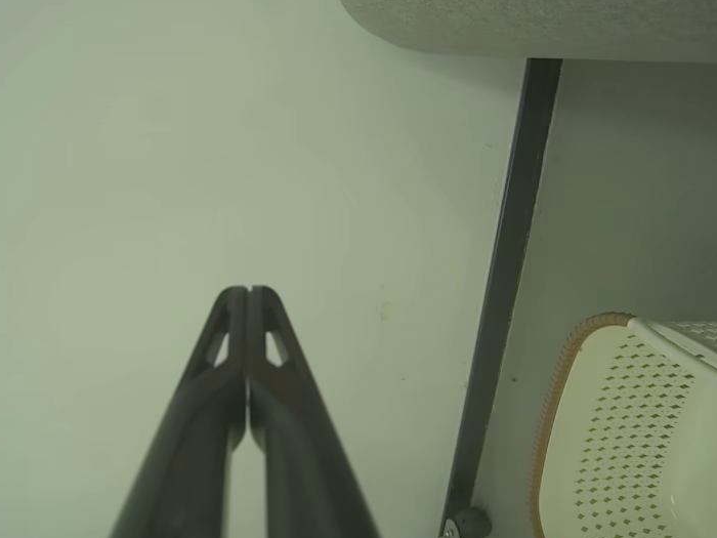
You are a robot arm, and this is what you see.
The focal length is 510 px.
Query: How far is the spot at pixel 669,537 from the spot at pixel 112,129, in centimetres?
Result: 75.7
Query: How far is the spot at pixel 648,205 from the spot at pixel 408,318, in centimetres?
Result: 33.6
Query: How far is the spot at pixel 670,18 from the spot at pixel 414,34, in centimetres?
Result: 24.2
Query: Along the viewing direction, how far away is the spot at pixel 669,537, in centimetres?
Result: 57.4
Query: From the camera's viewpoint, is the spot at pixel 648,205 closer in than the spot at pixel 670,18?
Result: Nope
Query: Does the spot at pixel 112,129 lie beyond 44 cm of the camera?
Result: Yep
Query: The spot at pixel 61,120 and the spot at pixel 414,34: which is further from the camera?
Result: spot at pixel 61,120
